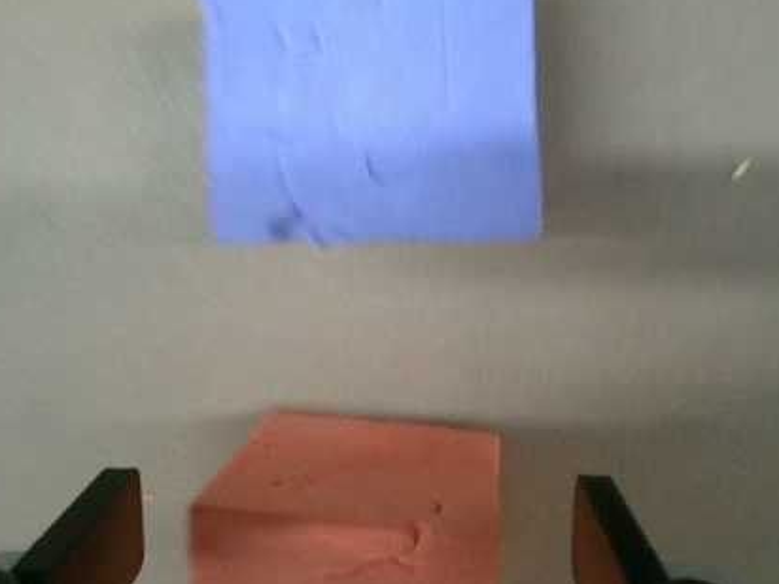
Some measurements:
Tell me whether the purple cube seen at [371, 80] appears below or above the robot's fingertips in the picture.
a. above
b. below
a
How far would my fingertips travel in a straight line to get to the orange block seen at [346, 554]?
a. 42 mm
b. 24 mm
b
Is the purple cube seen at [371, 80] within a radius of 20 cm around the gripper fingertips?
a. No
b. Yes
b
